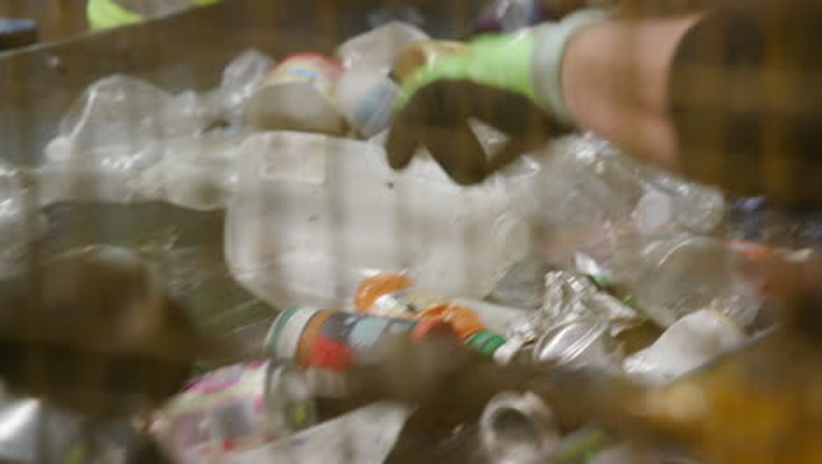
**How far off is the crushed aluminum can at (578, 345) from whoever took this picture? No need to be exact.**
Around 155 centimeters

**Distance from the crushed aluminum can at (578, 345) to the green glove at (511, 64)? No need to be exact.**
Around 36 centimeters

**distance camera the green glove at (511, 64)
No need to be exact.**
Around 130 centimeters

